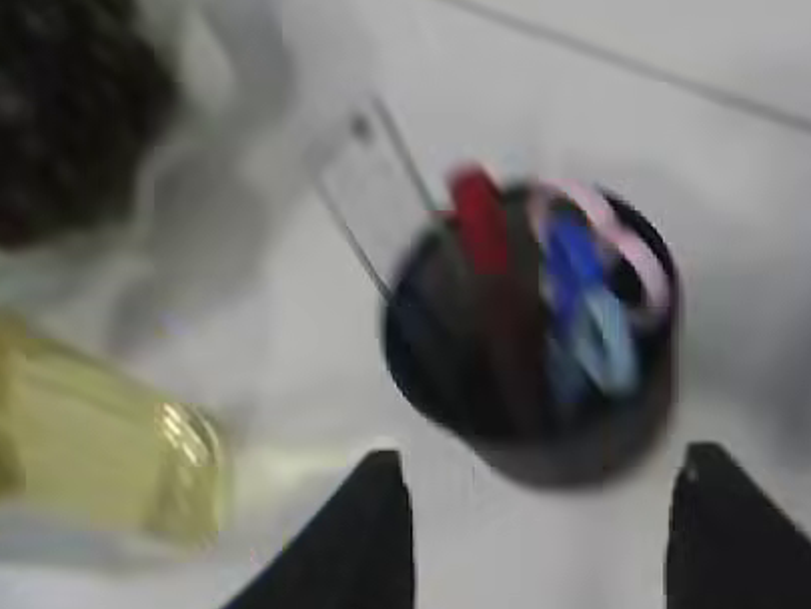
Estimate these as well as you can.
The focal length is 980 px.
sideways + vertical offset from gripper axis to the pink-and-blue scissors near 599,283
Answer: Right by 1.9 cm, down by 3.4 cm
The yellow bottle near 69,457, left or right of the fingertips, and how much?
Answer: Left by 12.5 cm
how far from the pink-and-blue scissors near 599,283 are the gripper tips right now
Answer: About 13.4 cm
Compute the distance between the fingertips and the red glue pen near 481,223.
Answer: About 15.6 cm
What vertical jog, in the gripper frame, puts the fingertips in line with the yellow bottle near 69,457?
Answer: Down by 8.5 cm
